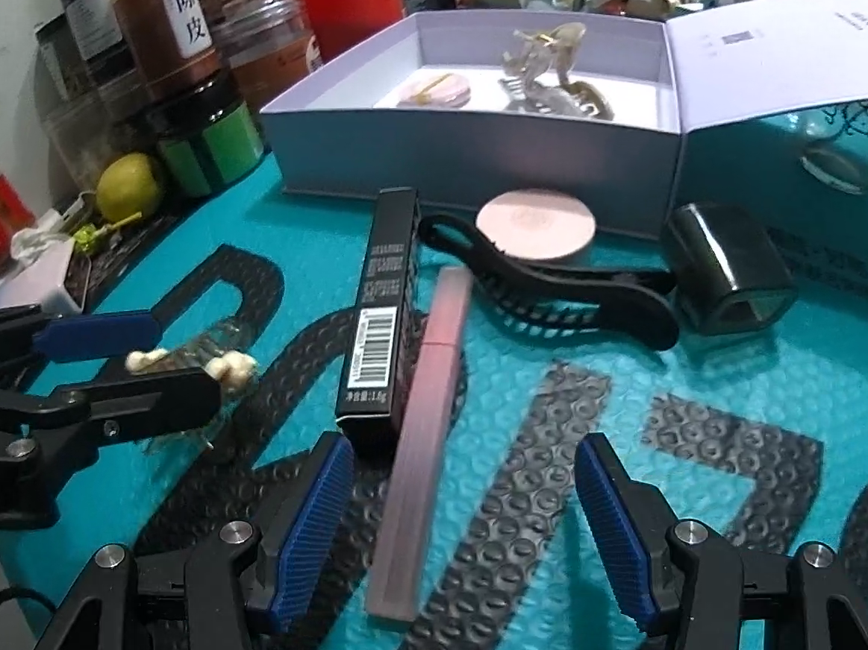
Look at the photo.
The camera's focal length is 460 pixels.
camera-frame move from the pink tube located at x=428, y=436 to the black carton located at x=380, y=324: 1.7 centimeters to the left, 3.4 centimeters up and 1.4 centimeters forward
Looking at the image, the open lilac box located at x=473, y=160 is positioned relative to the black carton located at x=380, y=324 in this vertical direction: up.
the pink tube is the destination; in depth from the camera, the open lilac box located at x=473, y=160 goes closer
